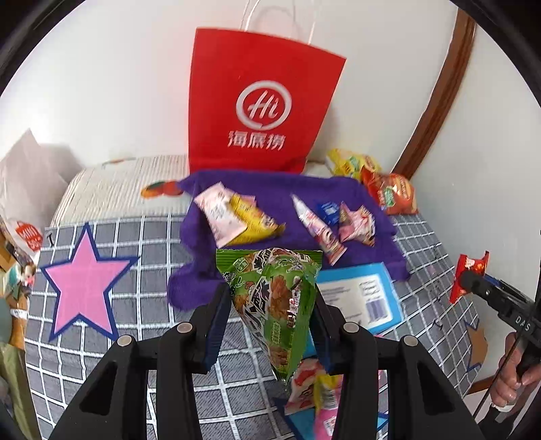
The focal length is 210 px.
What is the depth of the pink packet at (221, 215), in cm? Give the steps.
Physical span ≈ 7.5 cm
Edges: (208, 188), (233, 238)
Apparent span = √((233 - 208)² + (238 - 188)²) = 56 px
Depth = focal length × physical span / apparent span = 210 × 7.5 / 56 = 28.1 cm
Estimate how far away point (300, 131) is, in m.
0.323
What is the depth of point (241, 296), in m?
0.108
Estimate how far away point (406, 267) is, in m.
0.333
